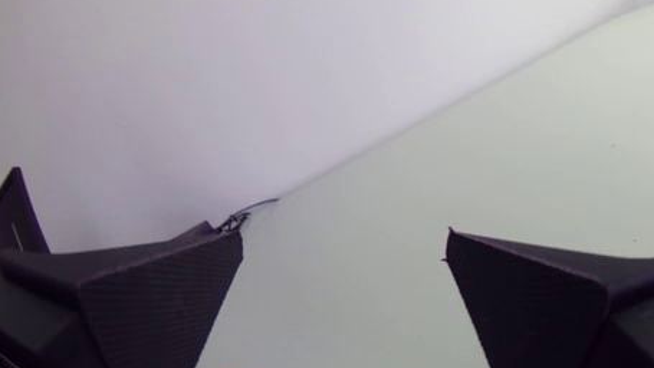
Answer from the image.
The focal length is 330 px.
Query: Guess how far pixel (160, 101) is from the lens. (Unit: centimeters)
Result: Roughly 75.7 centimeters from the viewpoint.
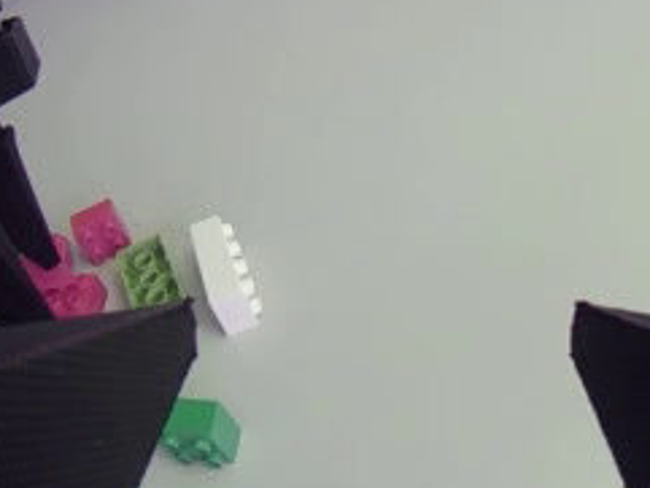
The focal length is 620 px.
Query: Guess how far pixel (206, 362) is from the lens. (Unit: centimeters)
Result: Roughly 32.5 centimeters from the viewpoint.
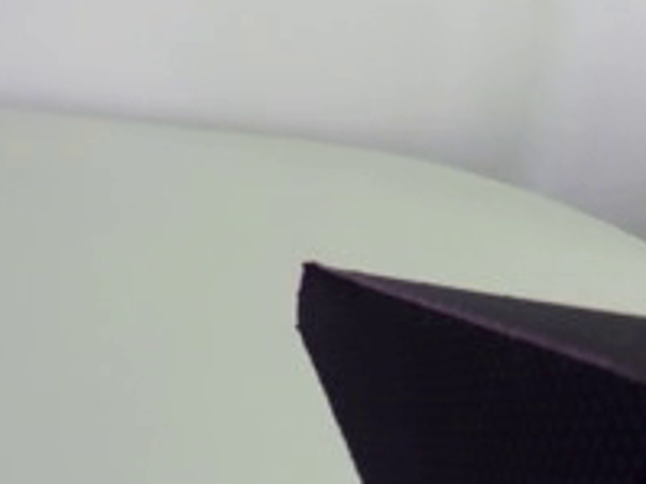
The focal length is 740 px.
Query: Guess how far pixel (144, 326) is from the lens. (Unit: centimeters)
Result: Roughly 47.7 centimeters from the viewpoint.
